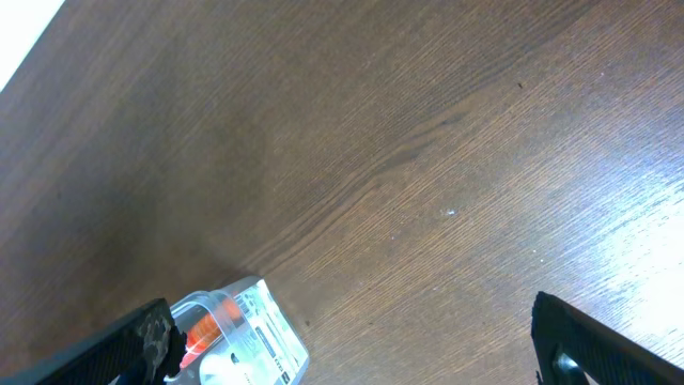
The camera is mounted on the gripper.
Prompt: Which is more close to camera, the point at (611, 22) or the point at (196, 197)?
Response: The point at (611, 22)

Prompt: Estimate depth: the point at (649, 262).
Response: 27.8 cm

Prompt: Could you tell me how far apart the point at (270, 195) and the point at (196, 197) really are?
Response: 9.2 cm

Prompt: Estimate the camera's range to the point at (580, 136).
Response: 28.5 cm

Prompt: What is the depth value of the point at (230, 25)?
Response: 36.4 cm

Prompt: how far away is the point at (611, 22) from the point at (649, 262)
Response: 19.5 cm

